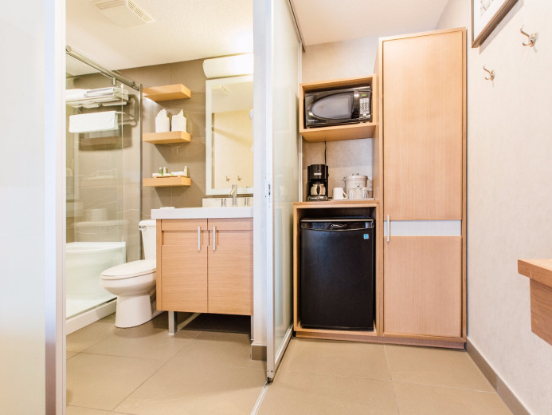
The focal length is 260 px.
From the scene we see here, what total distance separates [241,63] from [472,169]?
2257 mm

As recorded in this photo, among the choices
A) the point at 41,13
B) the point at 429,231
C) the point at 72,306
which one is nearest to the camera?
the point at 41,13

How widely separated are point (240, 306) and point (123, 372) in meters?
0.78

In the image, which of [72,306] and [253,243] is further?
[72,306]

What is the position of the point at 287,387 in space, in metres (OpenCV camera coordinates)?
(0.06, 0.97, 1.41)

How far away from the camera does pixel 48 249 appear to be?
0.68 metres

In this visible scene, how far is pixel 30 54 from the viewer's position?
26.6 inches

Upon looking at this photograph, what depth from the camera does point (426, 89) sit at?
1810 millimetres

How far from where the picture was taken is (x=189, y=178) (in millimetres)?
2790

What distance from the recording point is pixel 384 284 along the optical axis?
1866 mm

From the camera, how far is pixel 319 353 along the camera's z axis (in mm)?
1770

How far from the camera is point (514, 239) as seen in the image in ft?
4.03

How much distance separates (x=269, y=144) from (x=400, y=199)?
1.05 meters

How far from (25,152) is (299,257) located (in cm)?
165

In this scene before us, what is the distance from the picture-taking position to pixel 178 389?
1.40 meters

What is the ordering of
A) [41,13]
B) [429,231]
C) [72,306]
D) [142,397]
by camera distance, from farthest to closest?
[72,306], [429,231], [142,397], [41,13]

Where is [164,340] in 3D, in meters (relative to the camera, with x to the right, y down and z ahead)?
(-0.84, 1.00, 1.96)

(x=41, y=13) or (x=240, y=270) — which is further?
(x=240, y=270)

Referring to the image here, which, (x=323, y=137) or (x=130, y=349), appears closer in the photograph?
(x=130, y=349)

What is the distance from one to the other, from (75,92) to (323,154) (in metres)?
2.60

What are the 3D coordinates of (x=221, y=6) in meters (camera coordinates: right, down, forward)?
(-0.44, -1.62, 2.11)

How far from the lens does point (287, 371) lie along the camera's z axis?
1564 mm

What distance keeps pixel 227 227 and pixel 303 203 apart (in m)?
0.60
